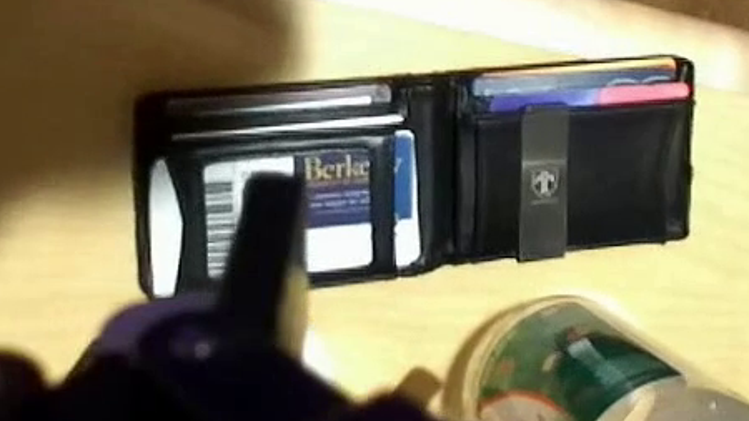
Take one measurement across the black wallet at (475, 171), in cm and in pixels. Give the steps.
Physical span ≈ 23.1 cm
Edge pixels: (135, 197), (687, 156)
Apparent span = √((687 − 135)² + (197 − 156)²) = 554 px
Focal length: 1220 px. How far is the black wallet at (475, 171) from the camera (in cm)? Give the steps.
Distance = focal length × physical span / apparent span = 1220 × 23.1 / 554 = 50.9 cm
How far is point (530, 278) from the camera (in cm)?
53.0
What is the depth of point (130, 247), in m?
0.47
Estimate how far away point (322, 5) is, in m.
0.47
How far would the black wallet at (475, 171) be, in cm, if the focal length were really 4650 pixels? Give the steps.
Distance = focal length × physical span / apparent span = 4650 × 23.1 / 554 = 193.9 cm
